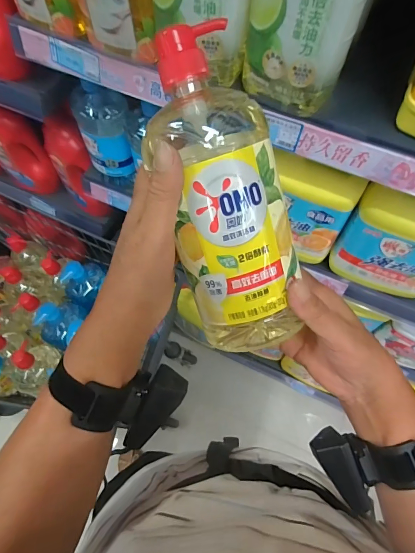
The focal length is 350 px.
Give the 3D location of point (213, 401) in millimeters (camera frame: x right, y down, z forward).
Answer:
(22, 470, 1309)

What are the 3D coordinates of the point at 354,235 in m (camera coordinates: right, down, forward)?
(0.238, -0.067, 0.564)

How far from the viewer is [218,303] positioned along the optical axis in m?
0.284

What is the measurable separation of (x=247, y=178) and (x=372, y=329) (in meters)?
0.675

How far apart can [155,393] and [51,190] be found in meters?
0.880

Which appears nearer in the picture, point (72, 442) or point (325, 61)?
point (72, 442)

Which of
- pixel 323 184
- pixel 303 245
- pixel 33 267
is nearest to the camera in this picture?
pixel 323 184

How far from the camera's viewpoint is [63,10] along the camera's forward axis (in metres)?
0.442

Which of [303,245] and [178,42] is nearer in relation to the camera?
[178,42]

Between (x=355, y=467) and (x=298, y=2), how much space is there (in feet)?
1.392

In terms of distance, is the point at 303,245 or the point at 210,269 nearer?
the point at 210,269

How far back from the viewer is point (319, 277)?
691mm

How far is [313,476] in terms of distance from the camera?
36.8 cm

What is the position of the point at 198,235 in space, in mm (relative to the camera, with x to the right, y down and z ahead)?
(-7, -31, 262)

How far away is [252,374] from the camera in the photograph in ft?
4.265

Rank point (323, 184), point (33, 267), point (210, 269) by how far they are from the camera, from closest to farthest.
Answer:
point (210, 269) < point (323, 184) < point (33, 267)

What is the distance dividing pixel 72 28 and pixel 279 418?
4.007 feet

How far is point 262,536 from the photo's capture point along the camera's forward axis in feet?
0.773

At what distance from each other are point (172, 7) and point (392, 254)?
44.9 cm

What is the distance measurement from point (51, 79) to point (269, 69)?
443 millimetres

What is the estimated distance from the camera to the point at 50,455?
250 mm

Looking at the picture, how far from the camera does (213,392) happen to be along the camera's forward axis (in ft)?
4.313

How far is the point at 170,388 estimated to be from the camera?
0.288 m
